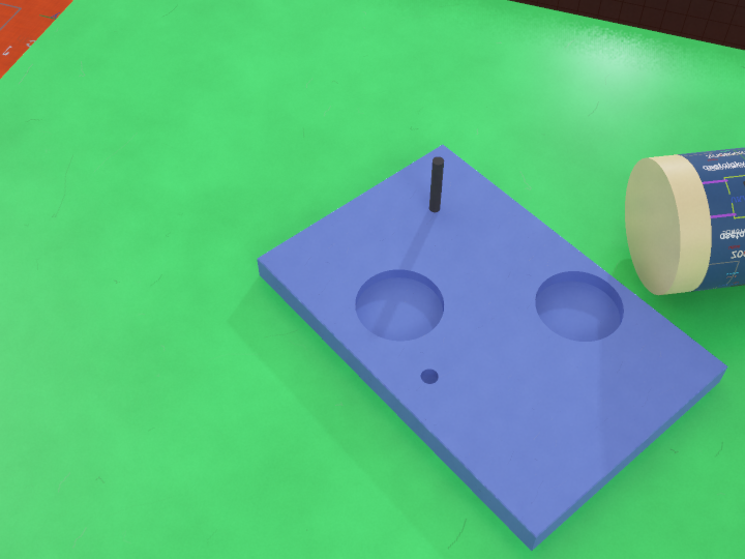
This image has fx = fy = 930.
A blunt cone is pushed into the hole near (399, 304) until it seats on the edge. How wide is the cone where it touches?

roughly 4.4 centimetres

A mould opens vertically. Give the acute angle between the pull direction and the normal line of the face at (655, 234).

roughly 90 deg

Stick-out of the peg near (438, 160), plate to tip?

roughly 3.5 centimetres

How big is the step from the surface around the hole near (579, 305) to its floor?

roughly 0.8 centimetres

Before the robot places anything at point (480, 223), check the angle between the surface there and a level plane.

roughly 0 deg

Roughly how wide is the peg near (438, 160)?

roughly 0.6 centimetres

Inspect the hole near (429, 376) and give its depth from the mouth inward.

roughly 0.4 centimetres

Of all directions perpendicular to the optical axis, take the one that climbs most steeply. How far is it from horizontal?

roughly 38 deg

